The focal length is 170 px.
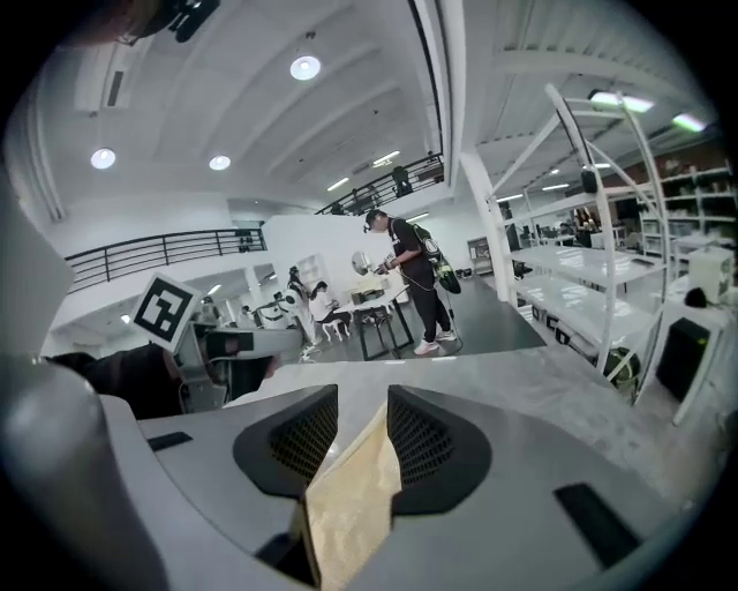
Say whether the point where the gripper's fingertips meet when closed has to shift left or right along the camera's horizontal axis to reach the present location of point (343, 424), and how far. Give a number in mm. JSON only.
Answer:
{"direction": "left", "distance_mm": 46}

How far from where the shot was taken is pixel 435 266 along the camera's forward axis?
161.4 cm

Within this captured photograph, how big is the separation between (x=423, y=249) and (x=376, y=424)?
1.530 m

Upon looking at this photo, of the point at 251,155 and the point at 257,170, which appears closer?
the point at 251,155

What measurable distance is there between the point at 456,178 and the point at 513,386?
4.110 m

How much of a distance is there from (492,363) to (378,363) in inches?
14.46

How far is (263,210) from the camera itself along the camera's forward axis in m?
5.655

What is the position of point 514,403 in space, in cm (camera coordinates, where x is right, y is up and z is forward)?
(29.5, -20.2, 24.9)

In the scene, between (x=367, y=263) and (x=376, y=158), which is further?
(x=376, y=158)

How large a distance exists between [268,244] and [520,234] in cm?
908.9

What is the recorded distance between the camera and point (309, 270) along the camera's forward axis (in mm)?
4553

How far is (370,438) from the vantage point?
0.314 m

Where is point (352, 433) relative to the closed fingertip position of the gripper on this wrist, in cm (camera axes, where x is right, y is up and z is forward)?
(-2.1, -25.0, 23.5)

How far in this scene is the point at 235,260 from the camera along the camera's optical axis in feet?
13.870

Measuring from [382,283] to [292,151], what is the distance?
18.496 ft

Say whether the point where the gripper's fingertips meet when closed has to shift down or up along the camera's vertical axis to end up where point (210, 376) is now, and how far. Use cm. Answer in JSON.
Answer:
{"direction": "down", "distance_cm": 2.9}

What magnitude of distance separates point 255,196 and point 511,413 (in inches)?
285.20

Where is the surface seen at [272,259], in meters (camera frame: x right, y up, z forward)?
(-2.898, 1.315, 5.051)

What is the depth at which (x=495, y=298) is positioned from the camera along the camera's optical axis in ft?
8.404

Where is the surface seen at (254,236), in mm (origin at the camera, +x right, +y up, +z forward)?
(-3622, 2128, 4975)

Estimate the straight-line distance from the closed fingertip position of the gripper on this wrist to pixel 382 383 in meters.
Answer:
0.433

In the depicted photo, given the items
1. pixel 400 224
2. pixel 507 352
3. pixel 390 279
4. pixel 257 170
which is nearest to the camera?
pixel 507 352

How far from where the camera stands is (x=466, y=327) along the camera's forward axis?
207.6 centimetres

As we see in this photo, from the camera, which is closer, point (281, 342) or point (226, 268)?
point (281, 342)

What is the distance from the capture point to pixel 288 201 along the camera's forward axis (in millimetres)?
6110

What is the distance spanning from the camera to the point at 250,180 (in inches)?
184.58

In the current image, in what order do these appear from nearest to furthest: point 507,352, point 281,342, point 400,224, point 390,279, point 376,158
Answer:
1. point 281,342
2. point 507,352
3. point 400,224
4. point 390,279
5. point 376,158
